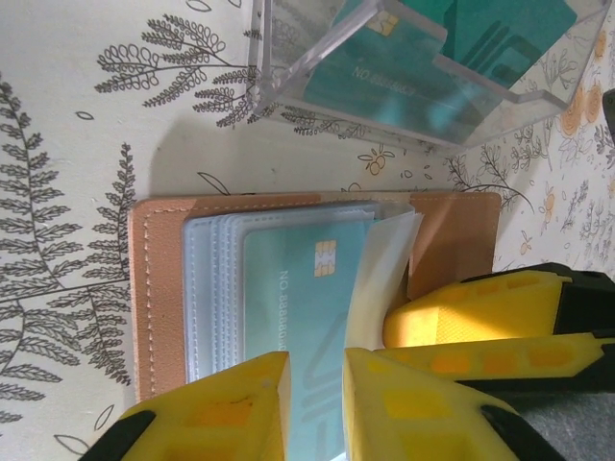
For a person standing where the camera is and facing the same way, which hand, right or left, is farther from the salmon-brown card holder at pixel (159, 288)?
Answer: right
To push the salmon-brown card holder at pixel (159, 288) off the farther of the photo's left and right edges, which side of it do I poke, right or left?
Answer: left
